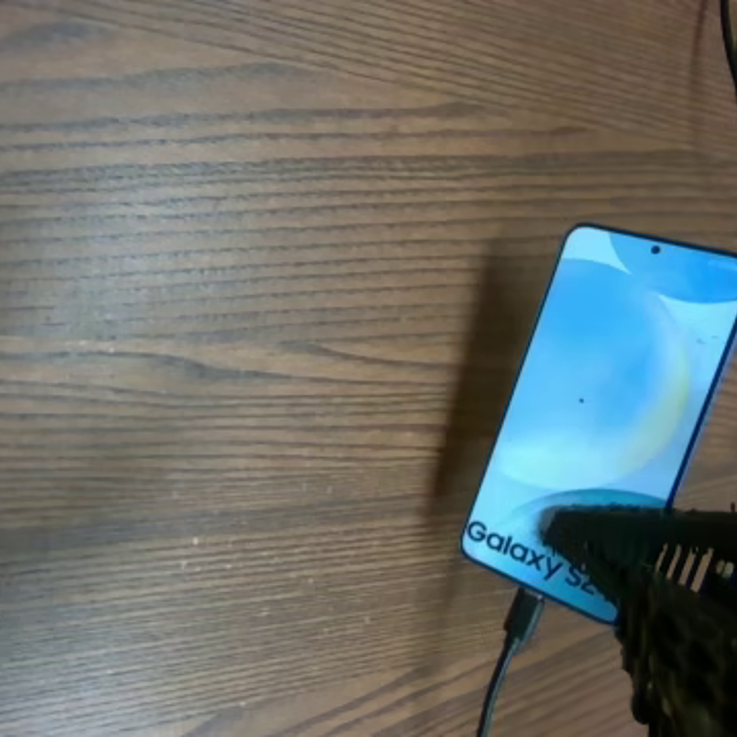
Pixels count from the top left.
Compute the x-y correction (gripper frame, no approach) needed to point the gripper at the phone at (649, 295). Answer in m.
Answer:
right by 0.138m, down by 0.020m
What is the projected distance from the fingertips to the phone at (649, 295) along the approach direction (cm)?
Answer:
approx. 18.9cm
